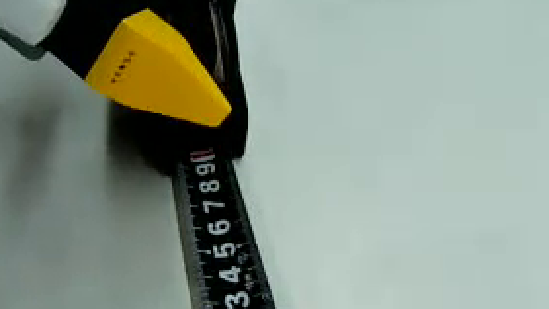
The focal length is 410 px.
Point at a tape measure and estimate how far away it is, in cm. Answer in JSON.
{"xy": [227, 276], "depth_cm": 13.0}
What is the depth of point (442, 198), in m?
0.17
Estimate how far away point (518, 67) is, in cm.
23.3
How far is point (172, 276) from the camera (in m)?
0.15
